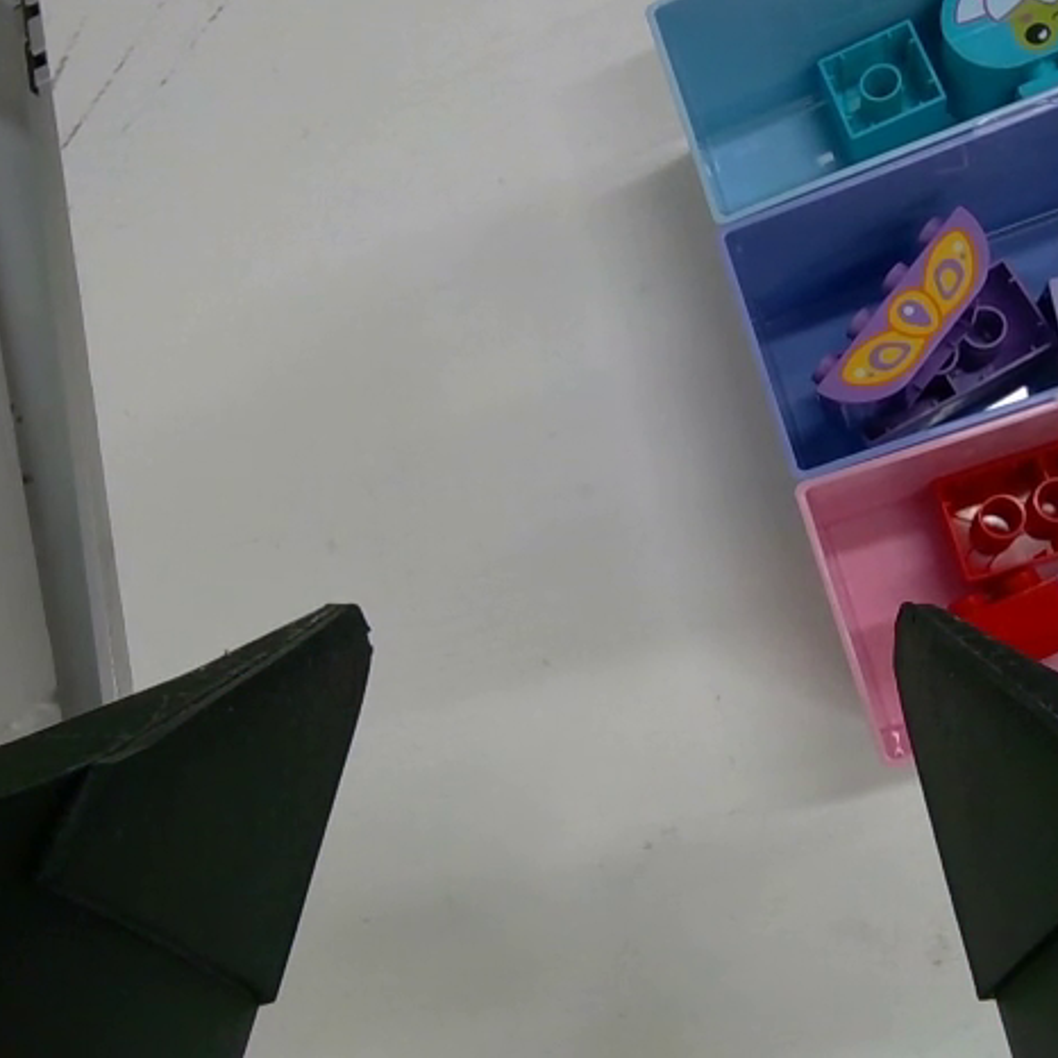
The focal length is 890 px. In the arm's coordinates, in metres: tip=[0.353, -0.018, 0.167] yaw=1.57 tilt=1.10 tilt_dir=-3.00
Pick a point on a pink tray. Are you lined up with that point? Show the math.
Pink tray: at (870, 564)
Spot straight below the gripper: (764, 657)
Error right in the image ≈ 0.036 m
Error up in the image ≈ 0.028 m
Image right, in the arm's axes = (cos(yaw), sin(yaw)) = (cos(1.57), sin(1.57)) = (0.001, 1.000)
Image up, in the arm's axes = (-sin(yaw), cos(yaw)) = (-1.000, 0.001)
Move = error right · image right + error up · image up = 0.036 · (0.001, 1.000) + 0.028 · (-1.000, 0.001) = (-0.028, 0.036) m
New position = tip + move = (0.353, -0.018) + (-0.028, 0.036) = (0.325, 0.018) m
Distance to move = √((-0.028)² + 0.036²) = 0.046 m
Lined up (within 0.02 m)? 0.046 ≥ 0.02, so no
